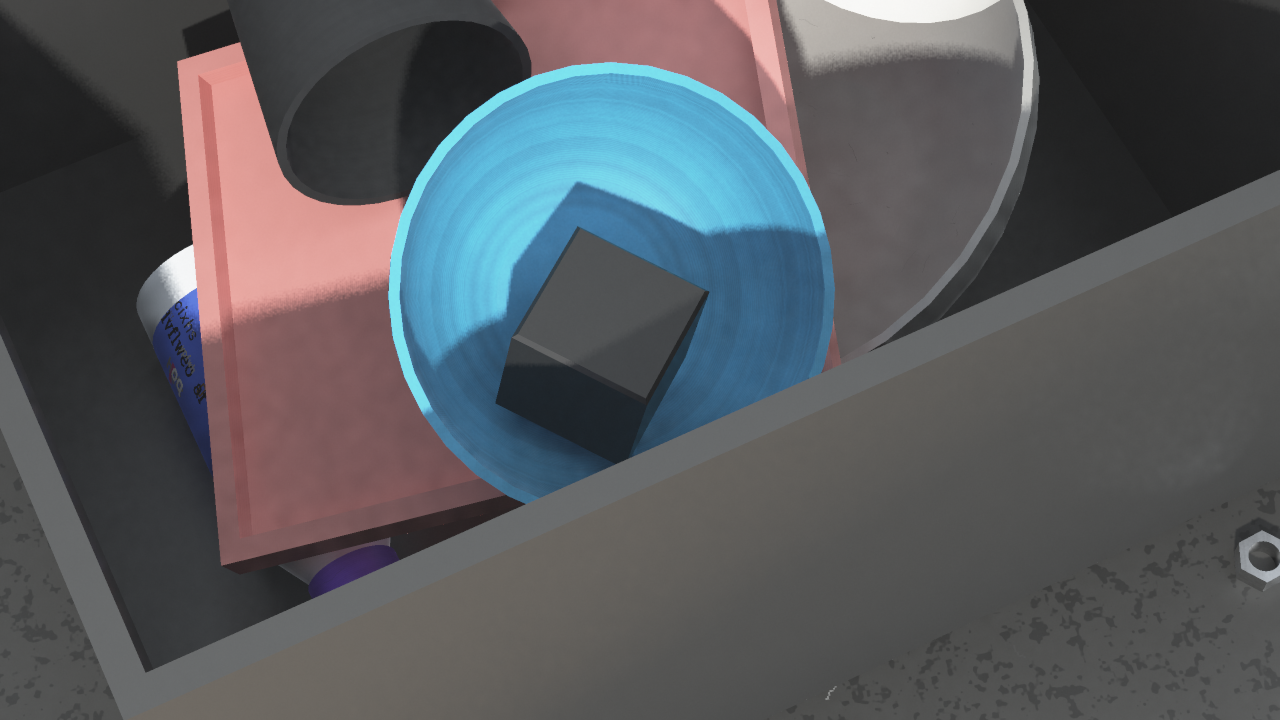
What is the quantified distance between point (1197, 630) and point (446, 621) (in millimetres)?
310

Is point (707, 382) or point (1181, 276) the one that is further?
point (707, 382)

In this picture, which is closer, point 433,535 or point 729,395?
point 729,395

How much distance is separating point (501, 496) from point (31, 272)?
228 mm

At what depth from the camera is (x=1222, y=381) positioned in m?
0.782

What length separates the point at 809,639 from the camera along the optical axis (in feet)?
2.645

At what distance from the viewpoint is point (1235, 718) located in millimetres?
855

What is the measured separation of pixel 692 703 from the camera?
80.6 cm

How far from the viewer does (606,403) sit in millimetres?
729

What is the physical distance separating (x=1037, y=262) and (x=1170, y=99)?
7.3cm

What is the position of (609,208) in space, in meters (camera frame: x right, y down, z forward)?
(-0.009, -0.044, 0.781)

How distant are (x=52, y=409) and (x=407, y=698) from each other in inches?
10.20

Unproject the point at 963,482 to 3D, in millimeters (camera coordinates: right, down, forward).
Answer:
(91, 35, 752)

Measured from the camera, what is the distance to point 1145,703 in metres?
0.857

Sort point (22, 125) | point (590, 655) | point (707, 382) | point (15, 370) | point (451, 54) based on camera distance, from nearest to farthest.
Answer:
point (15, 370)
point (590, 655)
point (707, 382)
point (451, 54)
point (22, 125)

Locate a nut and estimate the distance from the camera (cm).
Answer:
[1249, 570], 86.9 cm

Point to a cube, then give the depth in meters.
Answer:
(600, 346), 0.725 meters

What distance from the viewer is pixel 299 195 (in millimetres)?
855

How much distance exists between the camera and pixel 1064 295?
673mm
